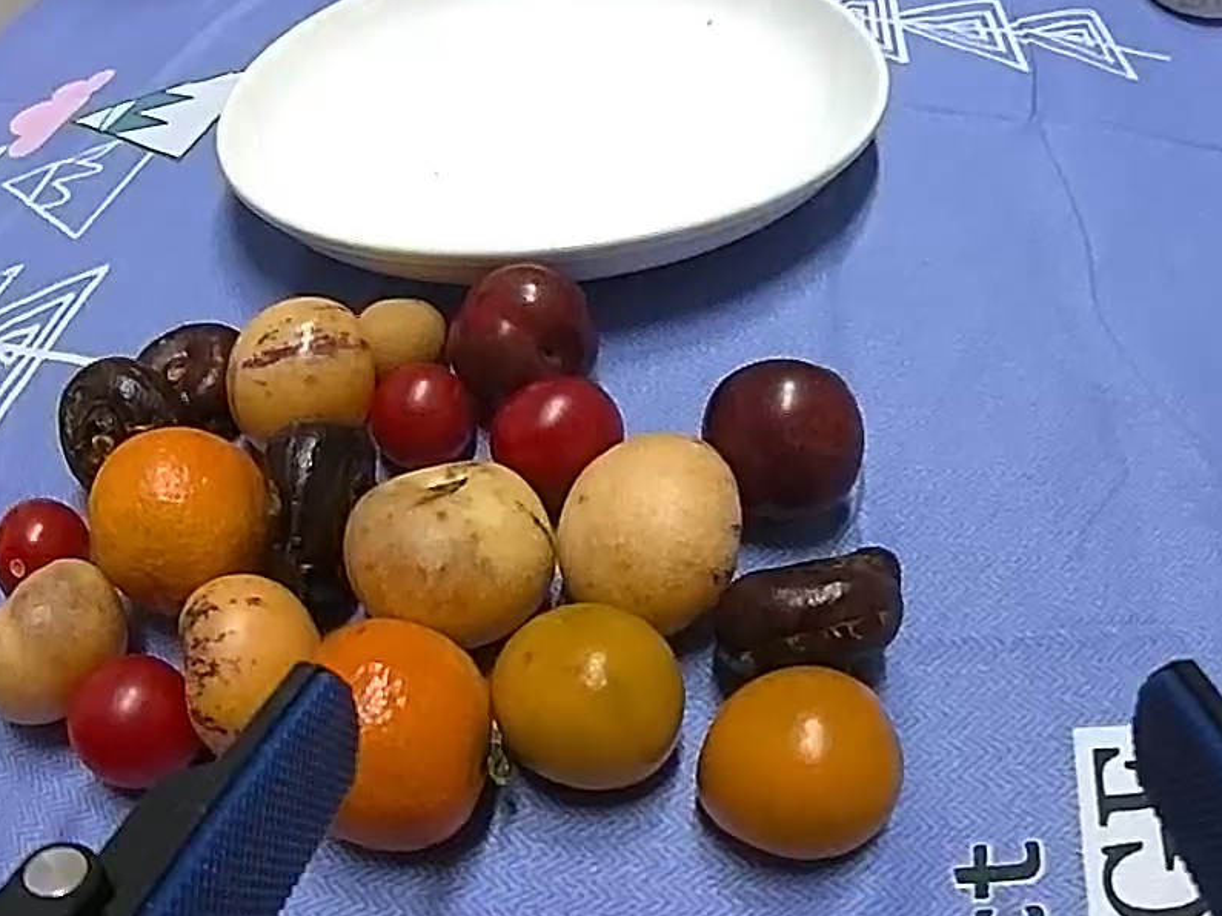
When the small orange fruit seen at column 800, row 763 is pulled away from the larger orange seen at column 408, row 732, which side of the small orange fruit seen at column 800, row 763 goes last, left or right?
Left
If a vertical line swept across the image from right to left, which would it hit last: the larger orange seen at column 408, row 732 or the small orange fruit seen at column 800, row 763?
The larger orange
